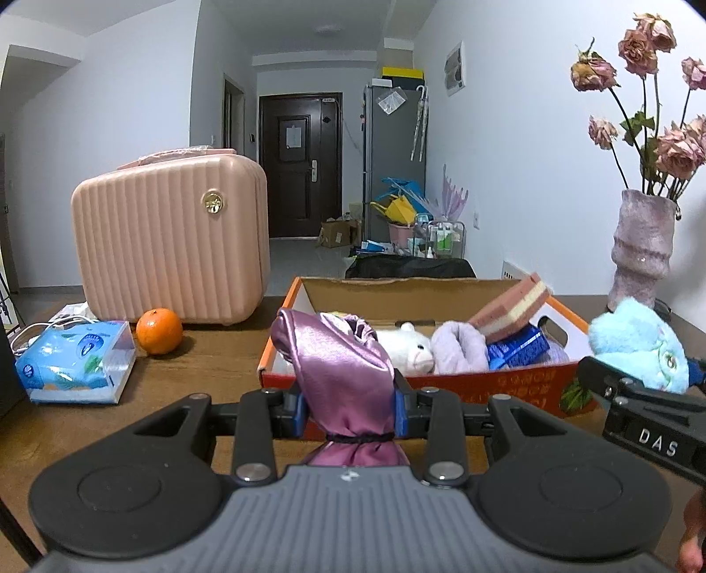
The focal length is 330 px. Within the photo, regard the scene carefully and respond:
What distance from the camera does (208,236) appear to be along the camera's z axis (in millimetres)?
384

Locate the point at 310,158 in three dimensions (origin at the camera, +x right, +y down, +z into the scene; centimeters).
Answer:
(-57.2, -192.0, 432.6)

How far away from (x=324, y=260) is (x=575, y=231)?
292.9cm

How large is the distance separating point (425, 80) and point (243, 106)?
224.8 centimetres

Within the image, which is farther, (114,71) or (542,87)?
(114,71)

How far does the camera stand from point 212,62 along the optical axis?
89.89 inches

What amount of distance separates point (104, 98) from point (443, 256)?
3.133m

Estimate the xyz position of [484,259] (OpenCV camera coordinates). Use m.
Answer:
(0.724, -0.194, 1.691)

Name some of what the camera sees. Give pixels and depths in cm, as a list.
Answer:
- orange box [508,383]: 23.3 cm
- purple satin pouch [342,374]: 11.5 cm

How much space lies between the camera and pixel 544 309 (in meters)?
0.375

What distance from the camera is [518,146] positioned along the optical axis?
122.6 centimetres

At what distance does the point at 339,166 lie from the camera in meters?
4.399

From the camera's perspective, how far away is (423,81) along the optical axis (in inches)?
99.84

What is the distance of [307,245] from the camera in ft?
14.101

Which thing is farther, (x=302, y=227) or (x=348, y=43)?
(x=302, y=227)

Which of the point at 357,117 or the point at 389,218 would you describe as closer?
the point at 389,218

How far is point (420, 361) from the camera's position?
0.305 metres

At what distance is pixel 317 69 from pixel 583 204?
13.922 feet
